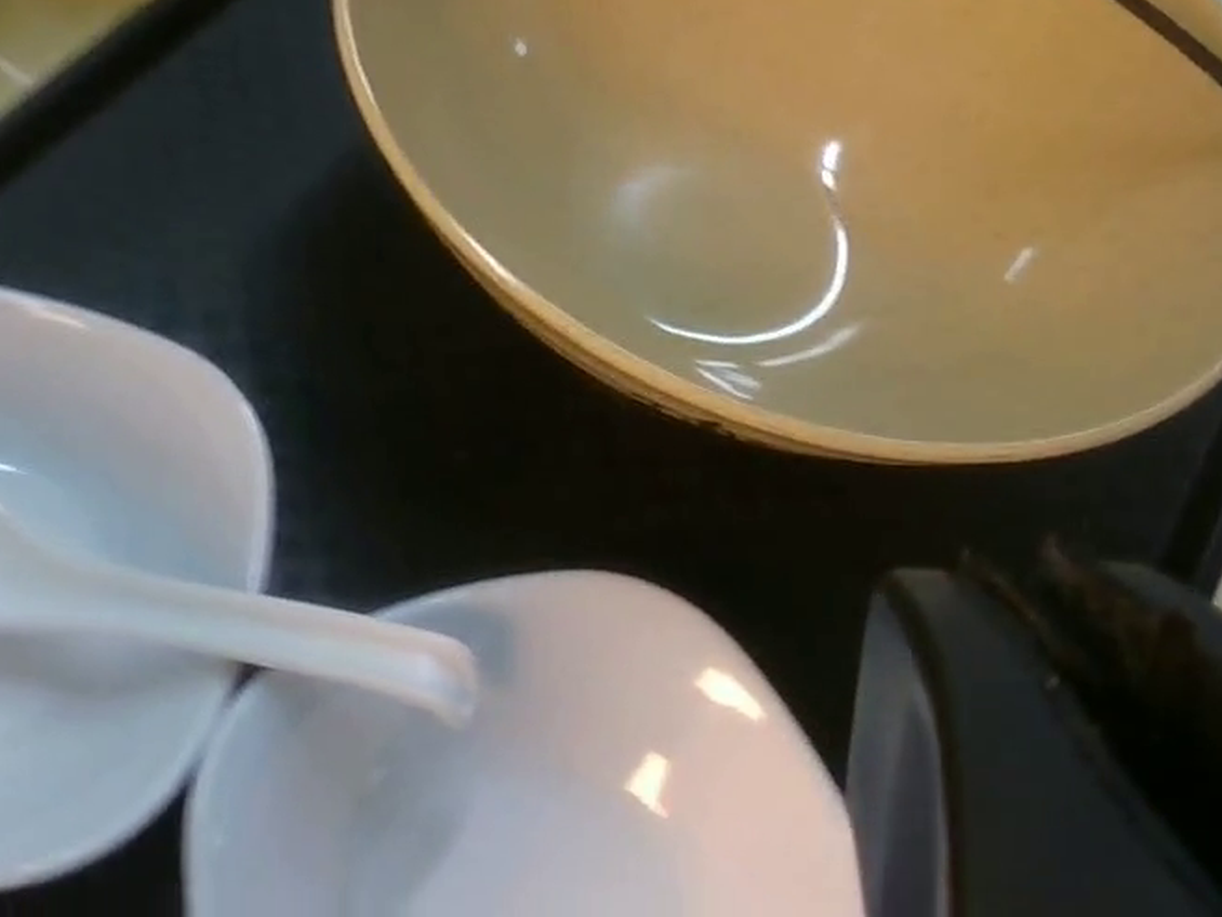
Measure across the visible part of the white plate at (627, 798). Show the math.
Physical span ~ 12.4 cm
Opposite edges: (211, 744), (810, 744)
Span in the image = 810 - 211 = 599 px
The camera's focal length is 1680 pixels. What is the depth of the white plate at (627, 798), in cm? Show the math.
Distance from the camera = focal length * physical span / span in the image = 1680 * 12.4 / 599 = 34.8 cm
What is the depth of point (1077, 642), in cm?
10.3
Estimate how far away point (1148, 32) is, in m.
0.419
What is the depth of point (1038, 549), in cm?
41.1
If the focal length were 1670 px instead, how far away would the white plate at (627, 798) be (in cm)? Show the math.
Distance from the camera = focal length * physical span / span in the image = 1670 * 12.4 / 599 = 34.6 cm
